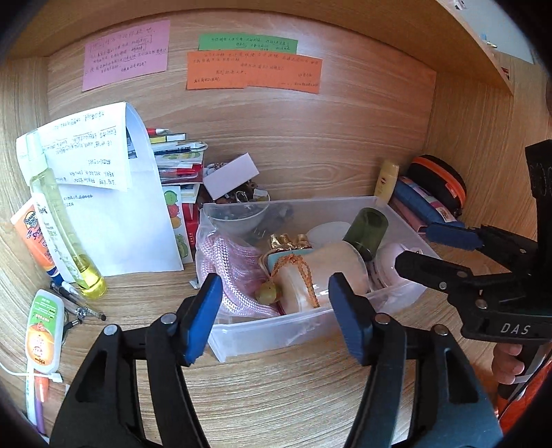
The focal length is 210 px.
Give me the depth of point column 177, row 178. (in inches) About 8.4 inches.
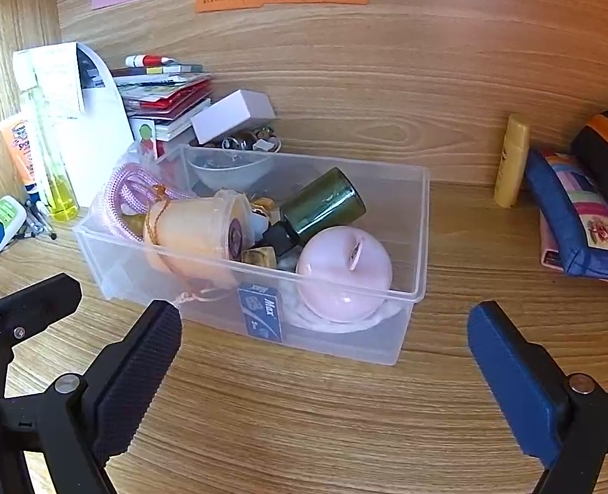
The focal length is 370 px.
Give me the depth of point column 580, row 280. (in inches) About 10.9 inches.
